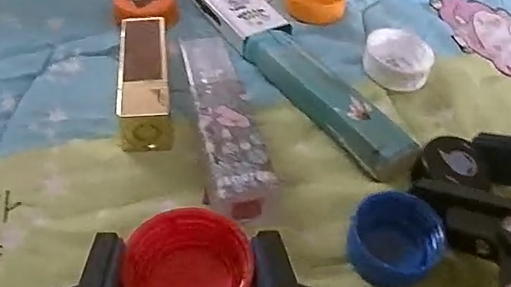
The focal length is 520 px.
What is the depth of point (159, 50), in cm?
20.2
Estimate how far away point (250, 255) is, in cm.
11.4
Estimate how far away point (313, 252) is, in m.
0.156
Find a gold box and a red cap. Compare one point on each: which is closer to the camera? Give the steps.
Gold box: pixel (145, 91), depth ≈ 18.6 cm
Red cap: pixel (187, 261), depth ≈ 11.9 cm
Compare the depths: 11.9 < 18.6
Closer to the camera: red cap
